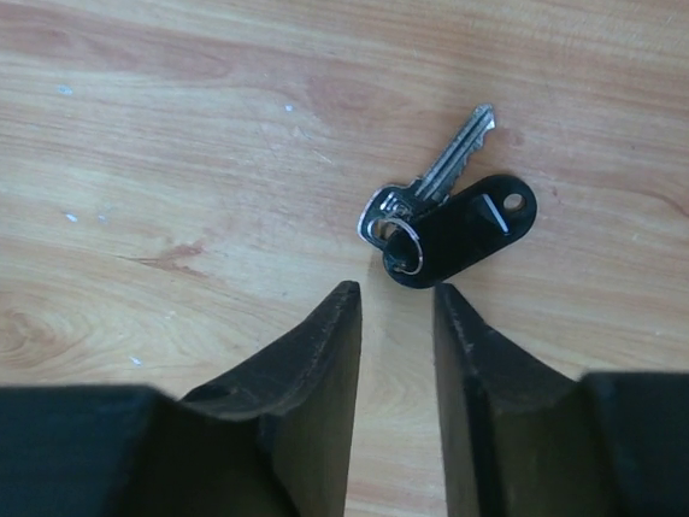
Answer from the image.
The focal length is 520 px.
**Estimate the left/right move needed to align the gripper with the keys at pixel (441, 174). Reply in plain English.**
Measured sideways from the fingers, the position of the keys at pixel (441, 174) is 18 mm to the right.

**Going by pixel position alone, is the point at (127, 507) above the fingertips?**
No.

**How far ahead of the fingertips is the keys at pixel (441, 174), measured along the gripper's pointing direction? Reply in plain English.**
For the fingertips to be even with the keys at pixel (441, 174), the arm must advance 27 mm.

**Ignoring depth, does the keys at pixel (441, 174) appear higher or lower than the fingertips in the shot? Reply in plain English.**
The keys at pixel (441, 174) is higher in the shot.

